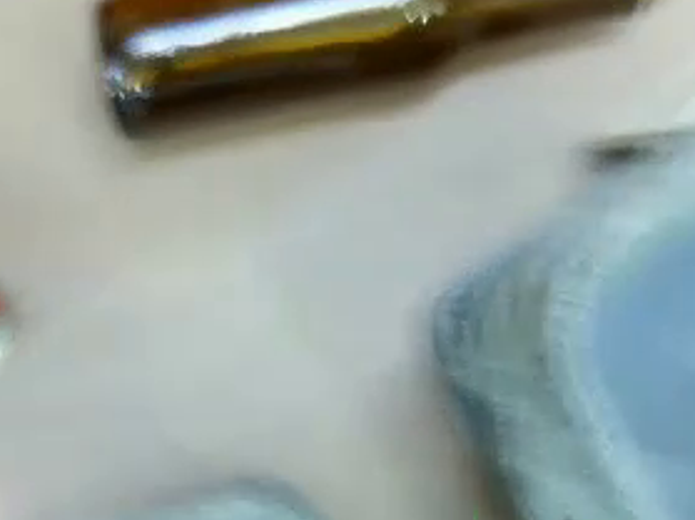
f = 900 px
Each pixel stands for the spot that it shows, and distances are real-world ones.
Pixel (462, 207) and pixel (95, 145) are 5.3 in apart.
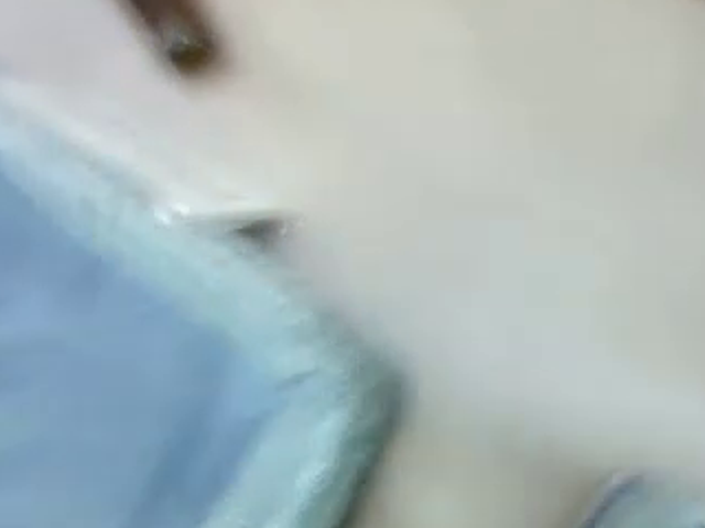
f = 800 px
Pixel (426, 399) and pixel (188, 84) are 6.9 in apart.
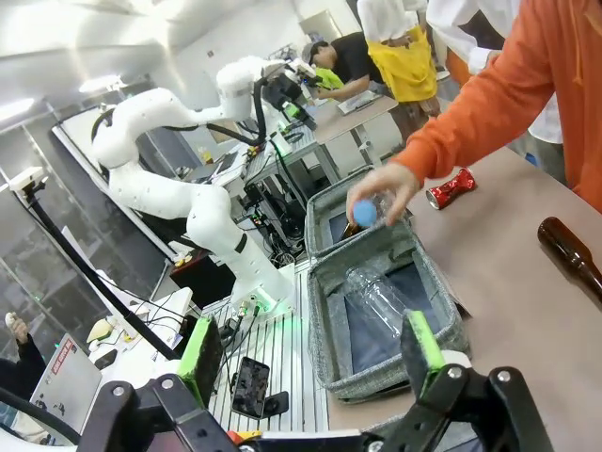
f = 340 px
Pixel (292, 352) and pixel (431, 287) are 17.6 in apart.
